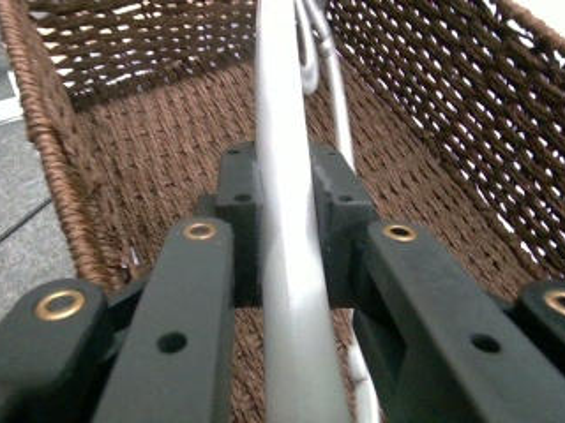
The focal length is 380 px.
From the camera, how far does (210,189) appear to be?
26.2cm

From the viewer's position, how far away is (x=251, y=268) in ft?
0.298

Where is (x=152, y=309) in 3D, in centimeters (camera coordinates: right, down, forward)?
(-2.0, 1.5, 5.8)

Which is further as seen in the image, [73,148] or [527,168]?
[527,168]

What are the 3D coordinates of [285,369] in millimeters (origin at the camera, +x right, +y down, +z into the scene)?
(0, 32, 77)

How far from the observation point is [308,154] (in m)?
0.106

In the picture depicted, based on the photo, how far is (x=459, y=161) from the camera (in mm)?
298

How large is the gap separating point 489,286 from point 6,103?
133.1cm

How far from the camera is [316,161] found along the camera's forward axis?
106 millimetres

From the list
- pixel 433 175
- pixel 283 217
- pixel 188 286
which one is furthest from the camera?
pixel 433 175

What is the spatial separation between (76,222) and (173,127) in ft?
0.582

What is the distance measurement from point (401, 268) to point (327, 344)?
2.3 centimetres

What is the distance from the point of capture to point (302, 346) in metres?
0.079

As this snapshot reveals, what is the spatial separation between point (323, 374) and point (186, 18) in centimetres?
29.3

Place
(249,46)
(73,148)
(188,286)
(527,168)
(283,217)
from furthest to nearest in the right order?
(249,46) > (527,168) > (73,148) > (283,217) > (188,286)

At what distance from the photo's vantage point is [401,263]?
0.072 meters

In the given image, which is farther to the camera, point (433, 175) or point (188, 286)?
point (433, 175)

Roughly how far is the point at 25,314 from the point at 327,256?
6.2cm

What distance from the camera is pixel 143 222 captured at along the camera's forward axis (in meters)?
0.241

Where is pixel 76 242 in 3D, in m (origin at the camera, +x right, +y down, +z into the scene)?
(-0.068, 0.010, 0.121)

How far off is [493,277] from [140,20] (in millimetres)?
305

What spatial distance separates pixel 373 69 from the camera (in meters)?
0.342

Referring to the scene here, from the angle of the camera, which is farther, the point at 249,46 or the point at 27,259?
the point at 27,259
